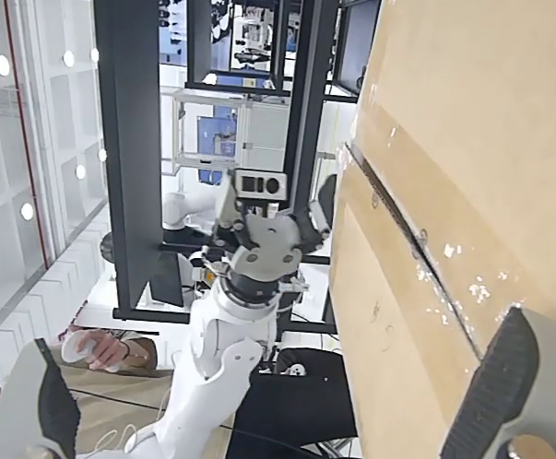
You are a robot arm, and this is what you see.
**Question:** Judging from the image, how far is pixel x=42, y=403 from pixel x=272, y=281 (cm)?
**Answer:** 39.4

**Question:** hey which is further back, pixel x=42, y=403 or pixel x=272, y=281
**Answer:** pixel x=272, y=281

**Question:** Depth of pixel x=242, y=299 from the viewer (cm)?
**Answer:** 49.4

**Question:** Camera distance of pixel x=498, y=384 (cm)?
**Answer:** 7.8

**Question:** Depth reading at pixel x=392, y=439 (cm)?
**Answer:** 18.3

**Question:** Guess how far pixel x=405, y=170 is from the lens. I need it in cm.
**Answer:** 20.2

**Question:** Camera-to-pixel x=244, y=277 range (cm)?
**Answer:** 47.5

